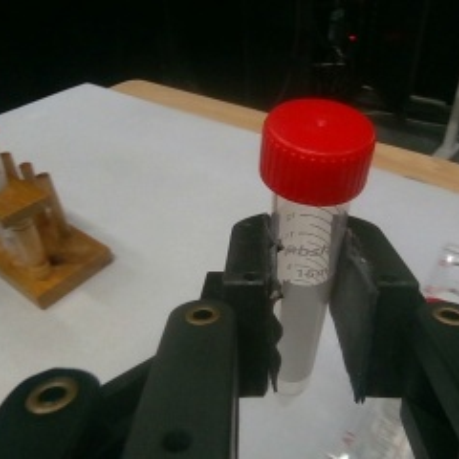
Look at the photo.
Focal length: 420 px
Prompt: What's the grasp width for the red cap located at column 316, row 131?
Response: Approximately 1.7 cm

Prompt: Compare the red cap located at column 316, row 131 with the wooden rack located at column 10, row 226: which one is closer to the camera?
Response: The red cap

